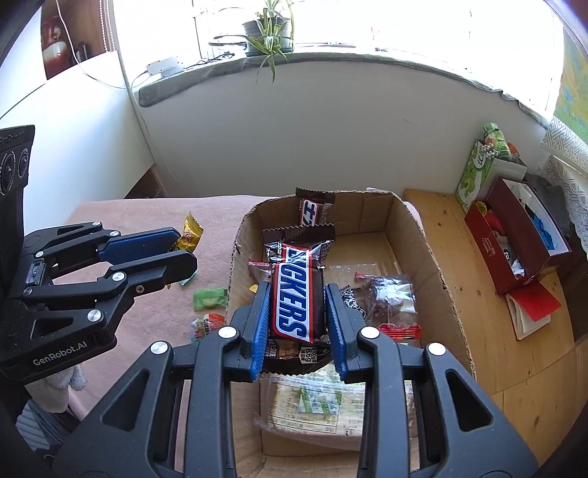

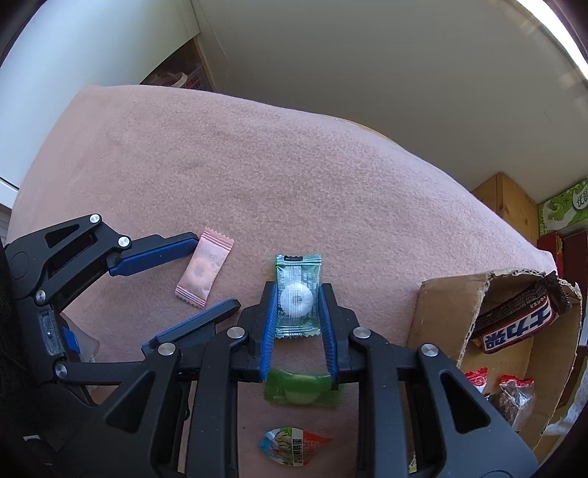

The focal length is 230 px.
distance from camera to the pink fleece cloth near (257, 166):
6 in
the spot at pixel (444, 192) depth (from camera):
6 in
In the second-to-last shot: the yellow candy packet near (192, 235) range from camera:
5 in
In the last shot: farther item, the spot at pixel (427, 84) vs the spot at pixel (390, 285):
The spot at pixel (427, 84)
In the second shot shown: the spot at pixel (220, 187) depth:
6 in
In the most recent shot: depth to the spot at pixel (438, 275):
5 in
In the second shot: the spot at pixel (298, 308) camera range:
4 in
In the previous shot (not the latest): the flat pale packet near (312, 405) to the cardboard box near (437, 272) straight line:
6 in
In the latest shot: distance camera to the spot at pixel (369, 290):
5 in
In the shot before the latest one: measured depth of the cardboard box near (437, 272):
6 in
